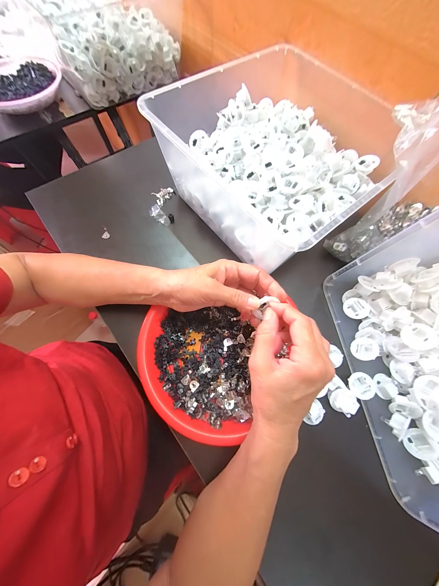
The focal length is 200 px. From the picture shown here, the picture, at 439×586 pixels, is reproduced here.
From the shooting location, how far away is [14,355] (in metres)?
0.228

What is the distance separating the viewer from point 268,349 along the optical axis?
19.6 cm

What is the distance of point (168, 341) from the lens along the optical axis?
28.5cm

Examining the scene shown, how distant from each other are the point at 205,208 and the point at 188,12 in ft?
1.626

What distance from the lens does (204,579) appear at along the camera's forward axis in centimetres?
17.4

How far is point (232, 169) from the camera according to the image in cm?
32.6

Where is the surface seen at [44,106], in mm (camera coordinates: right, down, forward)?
(-385, -410, 432)

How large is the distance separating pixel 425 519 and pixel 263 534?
0.603 ft

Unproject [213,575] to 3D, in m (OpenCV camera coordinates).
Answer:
(-0.005, 0.251, 0.175)

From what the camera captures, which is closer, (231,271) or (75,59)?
(231,271)

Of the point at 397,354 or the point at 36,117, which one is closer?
the point at 397,354

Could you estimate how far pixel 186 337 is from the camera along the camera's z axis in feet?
0.958

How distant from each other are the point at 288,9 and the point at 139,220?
1.343ft

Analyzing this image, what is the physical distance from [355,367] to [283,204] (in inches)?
10.40

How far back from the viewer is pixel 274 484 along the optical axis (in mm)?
180

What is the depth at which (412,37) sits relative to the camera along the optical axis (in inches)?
9.51

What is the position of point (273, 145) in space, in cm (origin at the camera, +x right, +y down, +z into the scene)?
(8.7, -23.5, 31.3)

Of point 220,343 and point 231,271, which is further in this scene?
point 220,343

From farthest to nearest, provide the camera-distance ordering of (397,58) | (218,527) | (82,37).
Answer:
(82,37), (397,58), (218,527)

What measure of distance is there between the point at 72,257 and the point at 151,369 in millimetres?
195

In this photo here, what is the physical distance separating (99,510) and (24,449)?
0.115 metres

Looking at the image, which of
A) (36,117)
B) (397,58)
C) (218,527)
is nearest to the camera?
(218,527)

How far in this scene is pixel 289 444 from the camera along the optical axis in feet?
0.600
